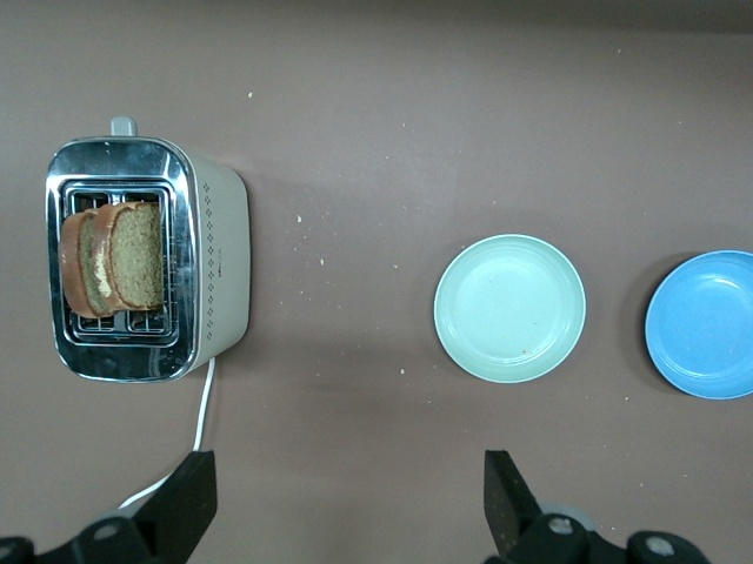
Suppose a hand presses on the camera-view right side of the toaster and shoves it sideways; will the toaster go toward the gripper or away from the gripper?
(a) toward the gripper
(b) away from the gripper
b
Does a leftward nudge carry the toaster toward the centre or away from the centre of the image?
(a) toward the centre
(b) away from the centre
b
